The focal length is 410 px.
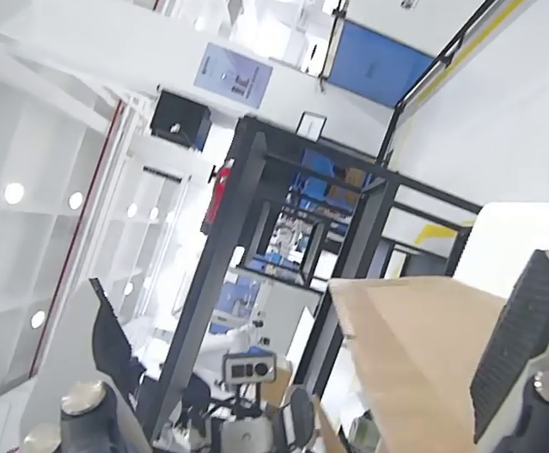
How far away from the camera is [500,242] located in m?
0.627

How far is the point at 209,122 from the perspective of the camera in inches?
127.27

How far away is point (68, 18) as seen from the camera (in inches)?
134.57

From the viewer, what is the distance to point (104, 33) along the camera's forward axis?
3354mm

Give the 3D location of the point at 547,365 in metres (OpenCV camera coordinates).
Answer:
(0.048, 0.025, 0.067)

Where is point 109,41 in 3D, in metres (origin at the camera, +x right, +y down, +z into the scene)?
(-1.253, -1.397, 3.348)

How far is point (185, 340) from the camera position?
0.898m

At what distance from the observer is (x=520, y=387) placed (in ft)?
0.221

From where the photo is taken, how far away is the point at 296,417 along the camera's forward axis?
16.27 inches

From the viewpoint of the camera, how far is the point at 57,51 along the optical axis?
345.4cm

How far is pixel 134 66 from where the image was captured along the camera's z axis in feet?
10.862
